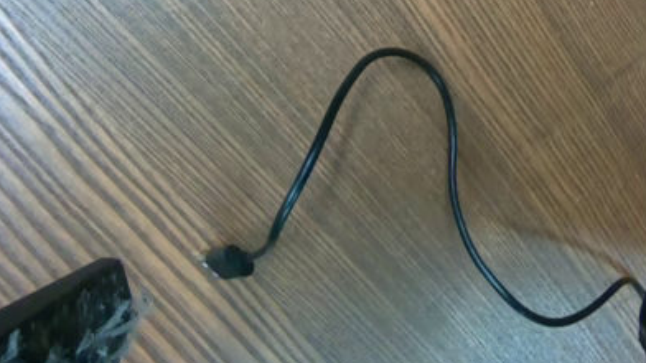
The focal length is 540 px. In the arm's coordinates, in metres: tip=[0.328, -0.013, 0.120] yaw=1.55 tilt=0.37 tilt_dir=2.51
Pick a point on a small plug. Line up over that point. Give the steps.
Small plug: at (229, 261)
Spot straight below the gripper: (320, 136)
Gap right in the image ≈ -0.039 m
Gap up in the image ≈ -0.052 m
Image right, in the arm's axes = (cos(yaw), sin(yaw)) = (cos(1.55), sin(1.55)) = (0.021, 1.000)
Image up, in the arm's axes = (-sin(yaw), cos(yaw)) = (-1.000, 0.021)
Move = gap right * image right + gap up * image up = -0.039 * (0.021, 1.000) + (-0.052) * (-1.000, 0.021) = (0.051, -0.040) m
Goal = tip + move = (0.328, -0.013) + (0.051, -0.040) = (0.379, -0.053) m
Distance to move = sqrt(0.051^2 + (-0.040)^2) = 0.065 m
Lined up before the move (within 0.02 m)? 0.065 >= 0.02, so no
